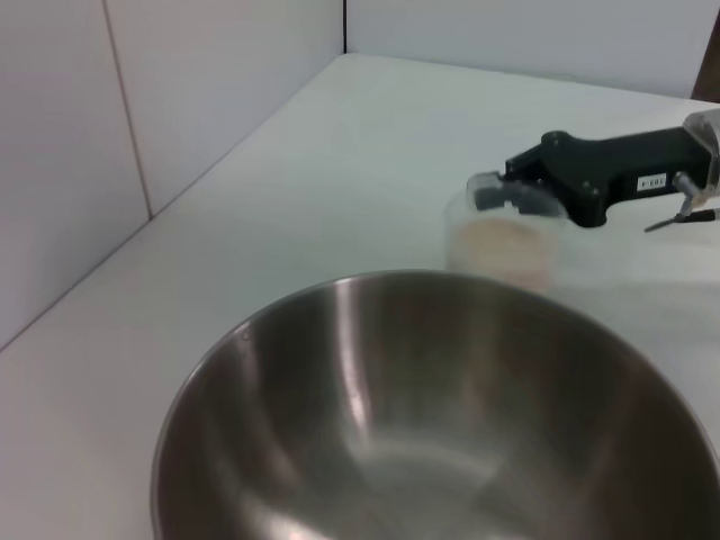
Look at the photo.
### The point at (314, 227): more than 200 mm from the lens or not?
Yes.

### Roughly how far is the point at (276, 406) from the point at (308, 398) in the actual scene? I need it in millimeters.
21 mm.

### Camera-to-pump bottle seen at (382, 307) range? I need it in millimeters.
No pump bottle visible.

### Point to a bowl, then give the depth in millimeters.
(438, 428), 387 mm

